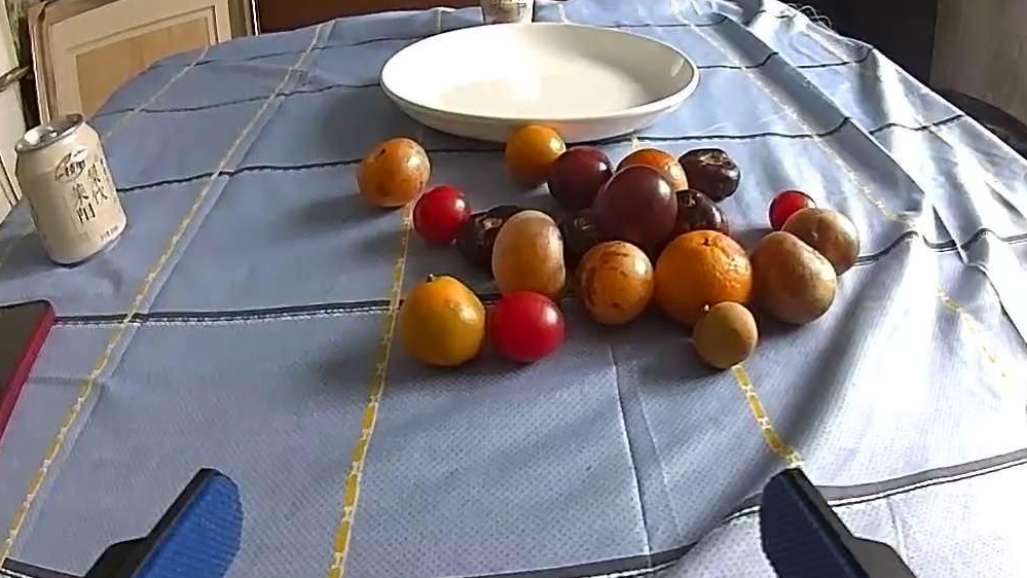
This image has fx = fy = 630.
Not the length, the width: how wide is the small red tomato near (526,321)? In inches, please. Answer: 1.3 inches.
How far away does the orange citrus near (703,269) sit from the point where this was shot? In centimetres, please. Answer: 27.1 centimetres.
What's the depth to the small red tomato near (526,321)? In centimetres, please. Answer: 26.9 centimetres.
